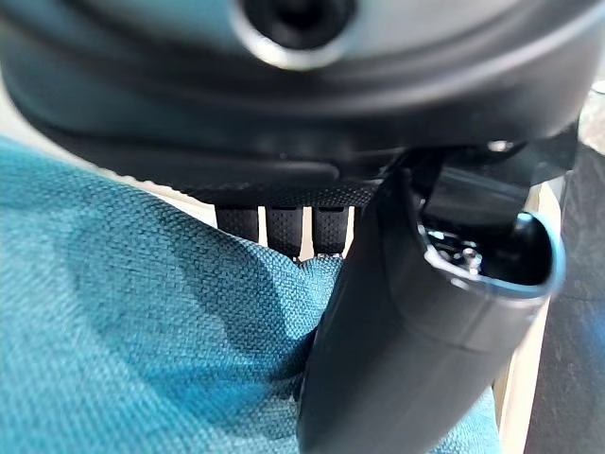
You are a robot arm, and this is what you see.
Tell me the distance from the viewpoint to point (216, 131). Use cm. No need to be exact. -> 6 cm.
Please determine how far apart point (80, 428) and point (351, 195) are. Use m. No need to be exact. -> 0.10 m.
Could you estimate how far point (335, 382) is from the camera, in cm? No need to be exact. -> 9 cm.
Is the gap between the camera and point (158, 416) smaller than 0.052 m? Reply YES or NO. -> NO.
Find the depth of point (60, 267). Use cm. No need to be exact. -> 10 cm.
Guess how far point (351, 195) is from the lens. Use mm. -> 100 mm.
